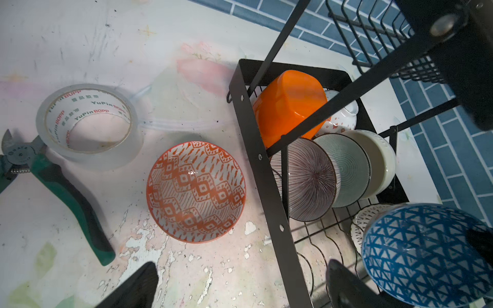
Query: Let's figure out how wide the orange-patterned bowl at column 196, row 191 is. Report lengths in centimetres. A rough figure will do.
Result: 12 centimetres
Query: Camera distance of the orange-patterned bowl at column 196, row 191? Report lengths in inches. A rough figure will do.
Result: 10 inches
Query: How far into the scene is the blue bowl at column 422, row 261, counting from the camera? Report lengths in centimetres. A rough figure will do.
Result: 18 centimetres
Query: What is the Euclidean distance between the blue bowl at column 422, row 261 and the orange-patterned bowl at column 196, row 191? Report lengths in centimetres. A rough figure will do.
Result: 27 centimetres
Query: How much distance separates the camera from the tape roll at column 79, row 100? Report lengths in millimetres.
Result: 215 millimetres
